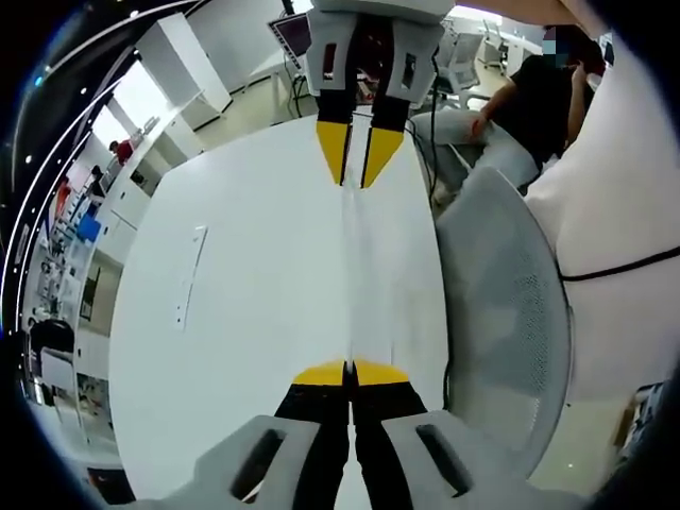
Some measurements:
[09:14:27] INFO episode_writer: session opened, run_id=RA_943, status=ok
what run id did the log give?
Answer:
the run id in the log is RA_943.
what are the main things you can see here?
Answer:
gripper jaws, a table, chairs, cabinets, people
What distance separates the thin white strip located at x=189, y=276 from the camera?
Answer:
Around 19.2 in.
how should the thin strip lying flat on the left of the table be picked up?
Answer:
come in low and pinch it gently by its long edges so it doesn't bend or slide away.
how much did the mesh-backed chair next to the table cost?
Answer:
can't tell from a photo
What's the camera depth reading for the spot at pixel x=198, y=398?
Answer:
Around 13.5 in.
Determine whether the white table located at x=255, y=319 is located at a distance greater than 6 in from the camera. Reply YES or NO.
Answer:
YES.
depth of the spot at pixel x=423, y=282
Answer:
Around 14.3 in.
